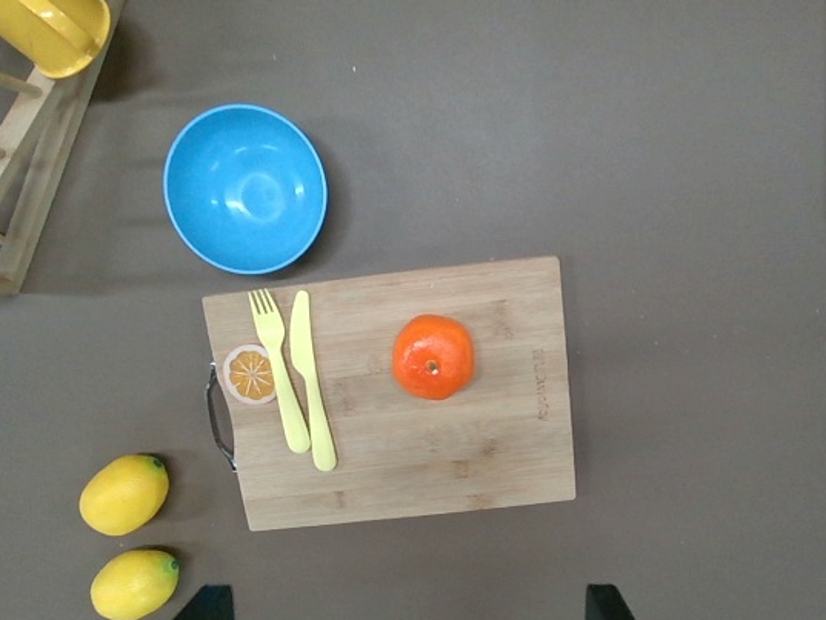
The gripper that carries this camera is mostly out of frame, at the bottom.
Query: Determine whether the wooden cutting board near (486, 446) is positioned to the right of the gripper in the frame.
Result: yes
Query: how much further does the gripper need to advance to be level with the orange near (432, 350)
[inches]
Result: 13.3in
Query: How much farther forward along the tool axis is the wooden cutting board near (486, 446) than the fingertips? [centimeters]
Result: 40.6cm
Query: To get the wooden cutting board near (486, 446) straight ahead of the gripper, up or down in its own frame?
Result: down
